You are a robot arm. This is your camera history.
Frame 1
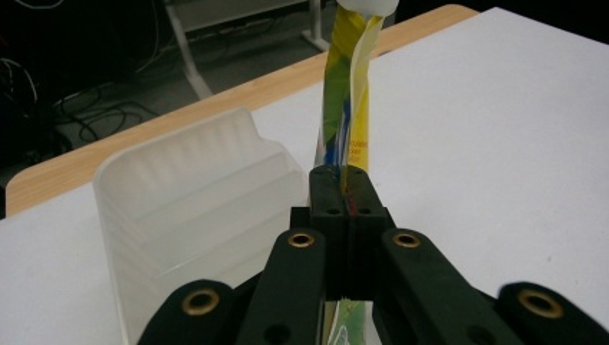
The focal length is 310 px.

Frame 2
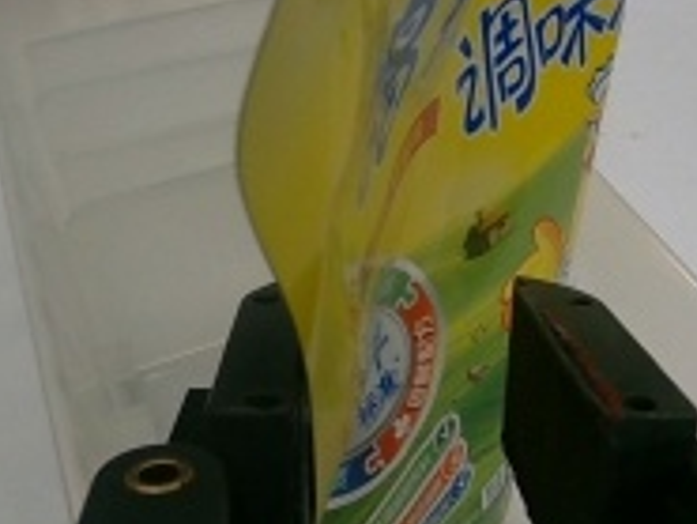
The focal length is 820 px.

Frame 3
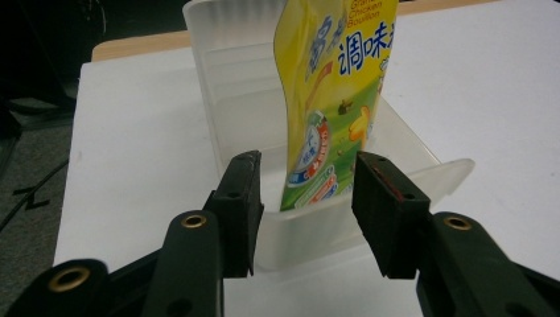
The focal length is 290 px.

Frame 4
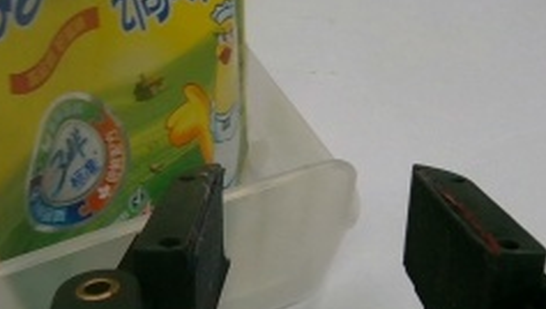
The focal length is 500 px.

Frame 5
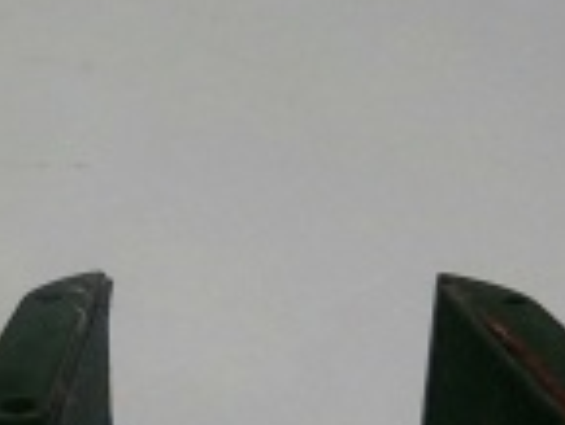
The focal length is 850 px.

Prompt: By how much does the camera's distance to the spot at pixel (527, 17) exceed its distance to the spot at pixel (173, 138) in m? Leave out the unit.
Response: 0.139

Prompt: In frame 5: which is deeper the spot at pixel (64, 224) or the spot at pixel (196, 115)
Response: spot at pixel (196, 115)

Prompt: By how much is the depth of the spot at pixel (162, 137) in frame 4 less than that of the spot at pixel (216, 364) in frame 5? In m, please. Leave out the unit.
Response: 0.073

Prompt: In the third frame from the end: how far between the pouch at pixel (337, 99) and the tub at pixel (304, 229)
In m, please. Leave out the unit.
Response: 0.072

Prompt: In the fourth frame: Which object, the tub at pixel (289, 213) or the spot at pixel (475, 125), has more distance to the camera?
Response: spot at pixel (475, 125)

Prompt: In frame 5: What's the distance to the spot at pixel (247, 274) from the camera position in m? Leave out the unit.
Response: 0.276

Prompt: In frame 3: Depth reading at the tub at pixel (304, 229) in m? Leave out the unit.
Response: 0.139

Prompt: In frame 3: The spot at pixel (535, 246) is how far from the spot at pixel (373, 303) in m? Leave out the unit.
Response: 0.135

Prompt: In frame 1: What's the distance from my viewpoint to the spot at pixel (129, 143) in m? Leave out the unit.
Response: 0.400

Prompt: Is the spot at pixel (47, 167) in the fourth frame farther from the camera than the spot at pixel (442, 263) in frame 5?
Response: No.

